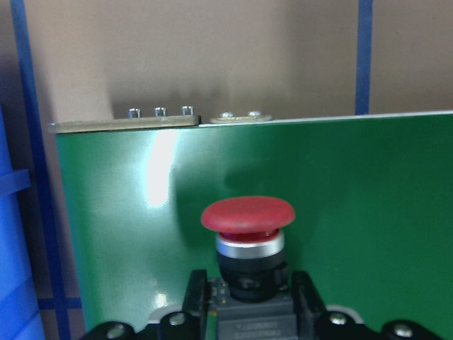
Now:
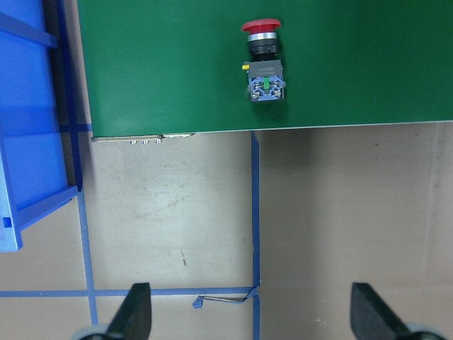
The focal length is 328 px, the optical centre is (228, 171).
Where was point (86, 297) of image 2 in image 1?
out of view
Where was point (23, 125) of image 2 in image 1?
out of view
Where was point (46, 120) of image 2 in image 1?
[12, 313]
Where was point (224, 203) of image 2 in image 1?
out of view
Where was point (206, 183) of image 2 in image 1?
out of view
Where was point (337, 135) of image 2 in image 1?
out of view
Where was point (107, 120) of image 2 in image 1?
out of view
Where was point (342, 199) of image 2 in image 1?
out of view
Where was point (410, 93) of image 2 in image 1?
out of view
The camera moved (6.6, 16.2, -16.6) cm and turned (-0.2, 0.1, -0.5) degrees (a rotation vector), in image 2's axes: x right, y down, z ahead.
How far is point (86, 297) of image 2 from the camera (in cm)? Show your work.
Same point in image 1: out of view, so can't triangulate
Depth ~ 47.7 cm
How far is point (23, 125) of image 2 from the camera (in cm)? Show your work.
Same point in image 1: out of view, so can't triangulate
Depth ~ 35.0 cm
